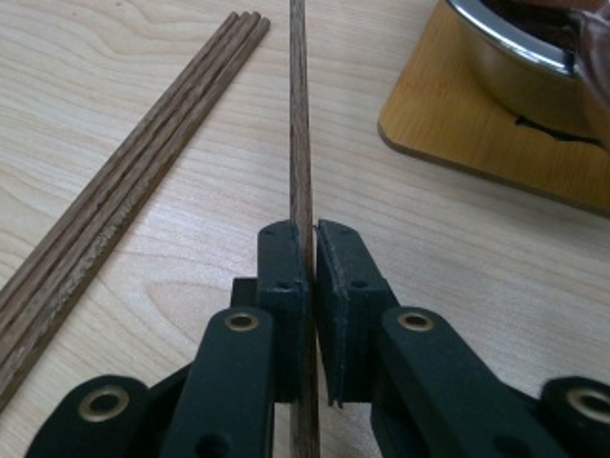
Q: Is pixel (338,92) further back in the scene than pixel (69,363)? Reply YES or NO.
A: YES
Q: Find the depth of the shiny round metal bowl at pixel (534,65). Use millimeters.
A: 109 millimeters
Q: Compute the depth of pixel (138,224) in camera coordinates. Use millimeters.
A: 149 millimeters
